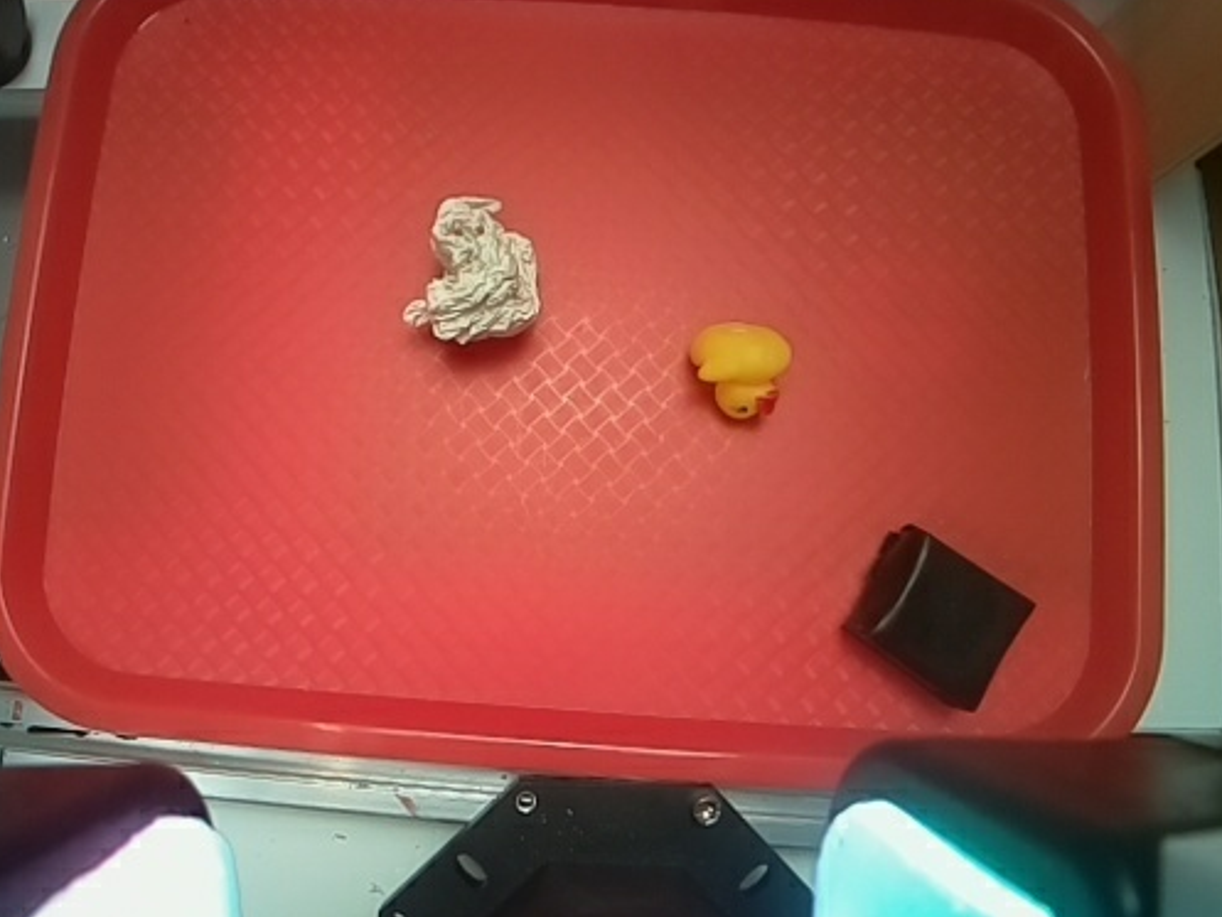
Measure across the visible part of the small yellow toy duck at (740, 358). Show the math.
Physical span ≈ 3.3 cm
Edge pixels: (740, 323), (740, 419)
Apparent span = 419 - 323 = 96 px
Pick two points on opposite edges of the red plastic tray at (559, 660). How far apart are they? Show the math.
Physical span ≈ 41.0 cm
Edge pixels: (12, 310), (1157, 398)
Apparent span = √((1157 - 12)² + (398 - 310)²) = 1148 px
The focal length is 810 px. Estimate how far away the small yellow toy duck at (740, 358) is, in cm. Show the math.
Depth = focal length × physical span / apparent span = 810 × 3.3 / 96 = 27.8 cm
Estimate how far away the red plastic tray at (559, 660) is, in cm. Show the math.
Depth = focal length × physical span / apparent span = 810 × 41.0 / 1148 = 28.9 cm
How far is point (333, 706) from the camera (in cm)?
27.4
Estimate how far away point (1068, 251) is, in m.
0.293
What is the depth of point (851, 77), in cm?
29.9
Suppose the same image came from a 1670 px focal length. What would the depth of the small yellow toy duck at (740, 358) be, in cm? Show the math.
Depth = focal length × physical span / apparent span = 1670 × 3.3 / 96 = 57.4 cm
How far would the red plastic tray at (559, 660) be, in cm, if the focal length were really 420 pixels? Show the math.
Depth = focal length × physical span / apparent span = 420 × 41.0 / 1148 = 15.0 cm
